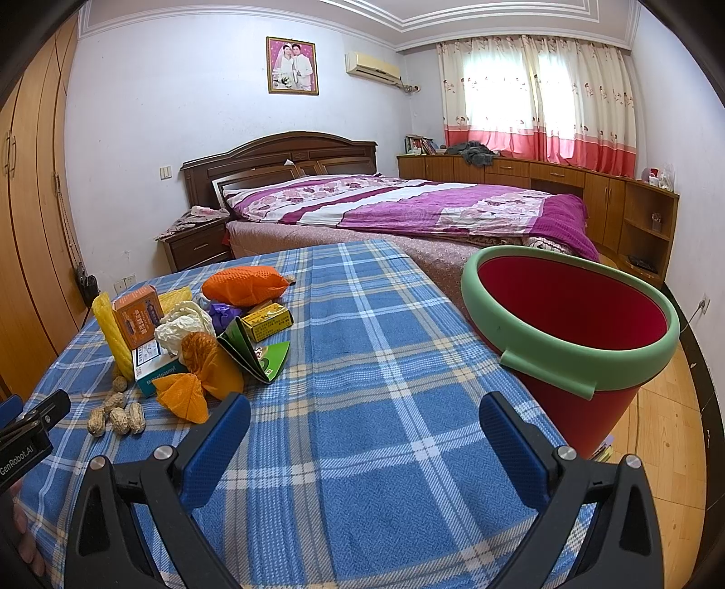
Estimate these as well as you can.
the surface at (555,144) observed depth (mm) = 2070
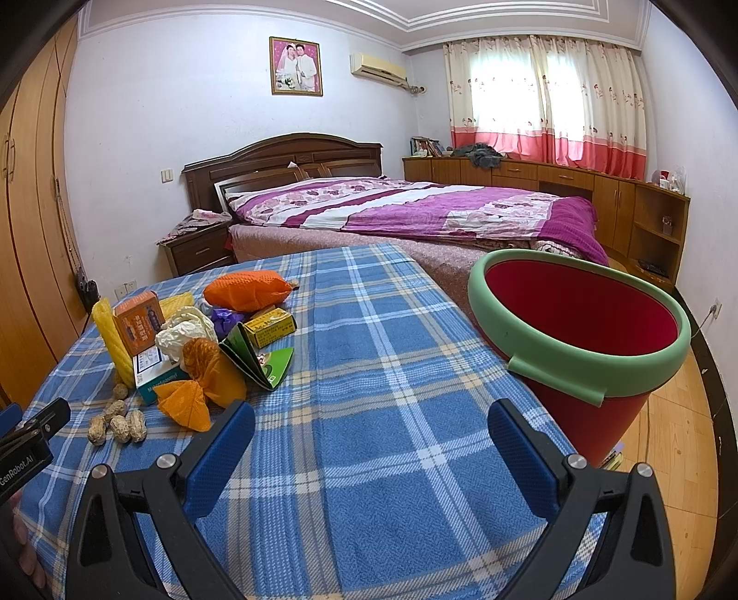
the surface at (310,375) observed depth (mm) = 203
